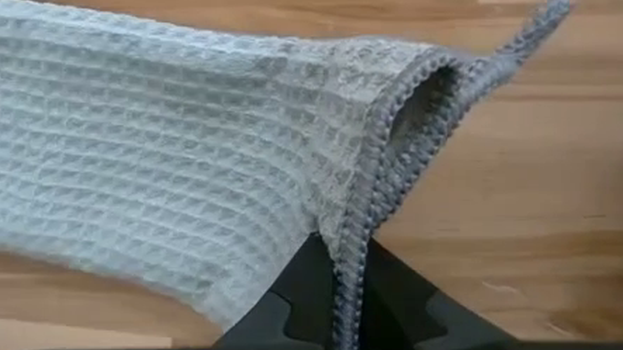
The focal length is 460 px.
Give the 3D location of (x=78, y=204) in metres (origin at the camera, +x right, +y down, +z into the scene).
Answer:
(-0.093, 0.012, 0.179)

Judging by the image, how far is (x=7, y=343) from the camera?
8.00 inches

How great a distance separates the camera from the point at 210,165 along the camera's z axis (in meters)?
0.168

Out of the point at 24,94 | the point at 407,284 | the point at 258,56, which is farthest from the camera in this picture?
the point at 24,94

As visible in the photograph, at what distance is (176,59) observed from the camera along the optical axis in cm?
15.7

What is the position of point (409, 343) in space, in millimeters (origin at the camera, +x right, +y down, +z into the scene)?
(13, 22, 60)

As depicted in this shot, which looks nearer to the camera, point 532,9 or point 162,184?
point 532,9

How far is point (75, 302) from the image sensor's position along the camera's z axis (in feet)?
0.639

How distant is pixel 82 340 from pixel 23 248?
48 millimetres

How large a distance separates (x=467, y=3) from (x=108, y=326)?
19.1cm

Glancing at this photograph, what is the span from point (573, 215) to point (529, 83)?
49mm

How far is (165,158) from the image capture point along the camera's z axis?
0.561 feet

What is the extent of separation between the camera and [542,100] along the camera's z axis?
0.514ft

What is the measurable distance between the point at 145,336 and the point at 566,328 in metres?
0.166

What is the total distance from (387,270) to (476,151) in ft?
0.306

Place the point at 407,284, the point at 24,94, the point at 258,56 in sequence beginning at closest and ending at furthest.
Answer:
the point at 407,284
the point at 258,56
the point at 24,94

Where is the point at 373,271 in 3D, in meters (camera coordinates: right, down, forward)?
(0.011, 0.018, 0.084)

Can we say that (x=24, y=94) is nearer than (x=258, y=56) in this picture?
No

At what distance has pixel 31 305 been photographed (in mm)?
198

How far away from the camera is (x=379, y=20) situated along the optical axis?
15.9 centimetres

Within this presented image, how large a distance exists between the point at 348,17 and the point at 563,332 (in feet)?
0.453

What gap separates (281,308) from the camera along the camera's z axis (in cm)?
6.9

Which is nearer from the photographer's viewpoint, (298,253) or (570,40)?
(298,253)
